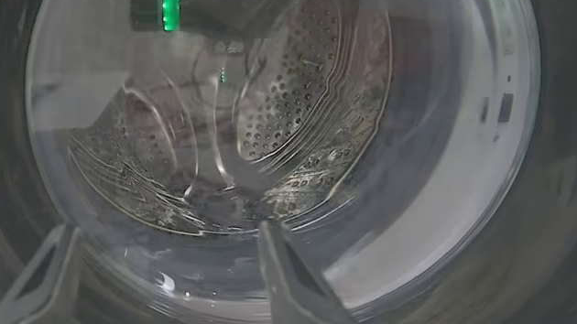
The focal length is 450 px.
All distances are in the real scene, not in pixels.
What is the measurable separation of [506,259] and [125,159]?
29.0cm

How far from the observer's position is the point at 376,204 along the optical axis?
40.5cm

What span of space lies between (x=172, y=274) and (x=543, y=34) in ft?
1.008

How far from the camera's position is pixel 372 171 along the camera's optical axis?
40.4 cm

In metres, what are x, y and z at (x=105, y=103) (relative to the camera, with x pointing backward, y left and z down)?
(-0.324, 0.136, -0.045)

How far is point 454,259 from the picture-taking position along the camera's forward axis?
355mm

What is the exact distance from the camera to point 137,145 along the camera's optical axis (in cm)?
35.2

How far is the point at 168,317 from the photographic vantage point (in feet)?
1.105

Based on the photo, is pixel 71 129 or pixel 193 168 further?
pixel 193 168

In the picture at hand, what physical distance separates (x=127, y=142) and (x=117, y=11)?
3.95 inches

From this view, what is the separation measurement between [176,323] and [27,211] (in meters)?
0.143

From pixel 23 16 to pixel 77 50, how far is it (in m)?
0.043

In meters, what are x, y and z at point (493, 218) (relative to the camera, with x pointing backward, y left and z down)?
(-0.347, -0.138, 0.040)

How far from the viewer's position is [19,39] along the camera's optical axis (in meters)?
0.257

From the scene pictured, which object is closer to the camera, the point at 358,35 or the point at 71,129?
the point at 71,129

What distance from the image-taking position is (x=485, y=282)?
14.05 inches

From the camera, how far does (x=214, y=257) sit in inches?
15.22

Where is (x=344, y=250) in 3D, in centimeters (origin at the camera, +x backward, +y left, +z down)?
(-40.6, -4.7, 7.7)

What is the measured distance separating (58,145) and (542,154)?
13.09 inches

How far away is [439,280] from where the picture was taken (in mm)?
361
